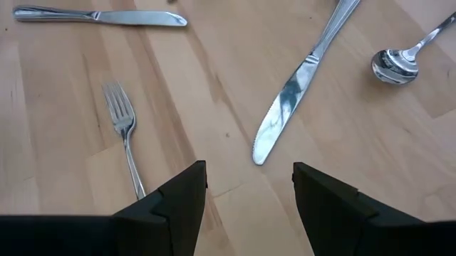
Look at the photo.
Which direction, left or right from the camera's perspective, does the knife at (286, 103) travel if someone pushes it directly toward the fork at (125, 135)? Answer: left
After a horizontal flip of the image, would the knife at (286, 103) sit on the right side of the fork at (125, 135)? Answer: no
